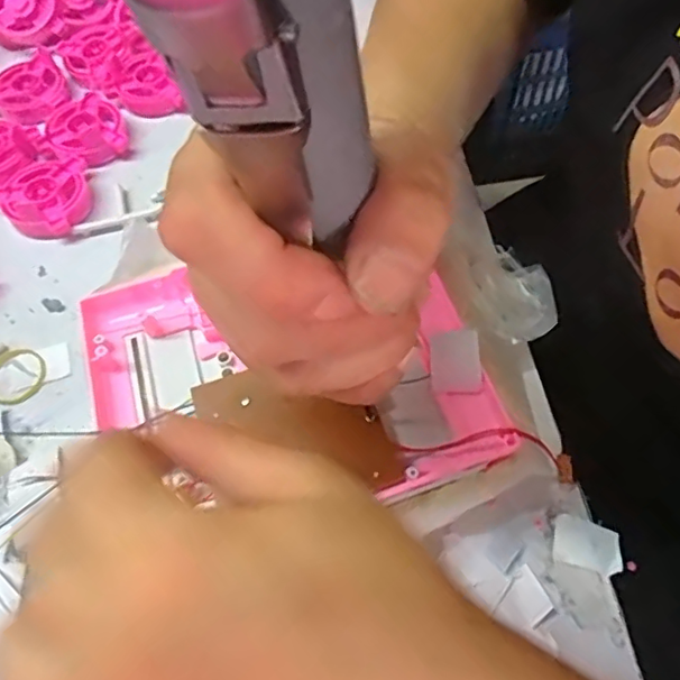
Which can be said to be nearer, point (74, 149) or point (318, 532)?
point (318, 532)

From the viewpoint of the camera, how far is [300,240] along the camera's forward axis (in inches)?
5.58

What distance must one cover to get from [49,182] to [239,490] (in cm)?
28.2

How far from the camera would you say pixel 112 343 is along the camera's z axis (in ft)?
0.984

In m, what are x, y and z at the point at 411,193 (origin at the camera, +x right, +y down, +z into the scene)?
(0.016, -0.034, 0.144)

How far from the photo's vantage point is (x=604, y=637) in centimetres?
26.7

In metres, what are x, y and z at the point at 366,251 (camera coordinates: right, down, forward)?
(0.006, -0.020, 0.143)

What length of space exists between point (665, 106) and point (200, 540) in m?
0.193

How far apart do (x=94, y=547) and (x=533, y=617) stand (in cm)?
18.9

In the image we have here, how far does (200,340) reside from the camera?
0.304 meters

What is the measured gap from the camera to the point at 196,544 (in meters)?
0.143

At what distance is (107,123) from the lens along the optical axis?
40.4cm

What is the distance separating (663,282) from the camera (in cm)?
23.1

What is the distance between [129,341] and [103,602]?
0.572 feet

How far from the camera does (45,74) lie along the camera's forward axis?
42.7 cm

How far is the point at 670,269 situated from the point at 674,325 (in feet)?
0.068

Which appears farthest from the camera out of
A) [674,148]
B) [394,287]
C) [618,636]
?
[618,636]

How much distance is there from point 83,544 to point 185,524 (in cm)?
2.8

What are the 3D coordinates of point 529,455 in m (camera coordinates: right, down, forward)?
(0.077, 0.046, 0.265)

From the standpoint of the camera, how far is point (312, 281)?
14.1 centimetres

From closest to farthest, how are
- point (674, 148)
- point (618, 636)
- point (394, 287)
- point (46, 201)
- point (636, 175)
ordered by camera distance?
point (394, 287) < point (674, 148) < point (636, 175) < point (618, 636) < point (46, 201)

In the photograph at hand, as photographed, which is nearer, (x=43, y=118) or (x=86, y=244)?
(x=86, y=244)

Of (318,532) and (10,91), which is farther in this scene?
(10,91)
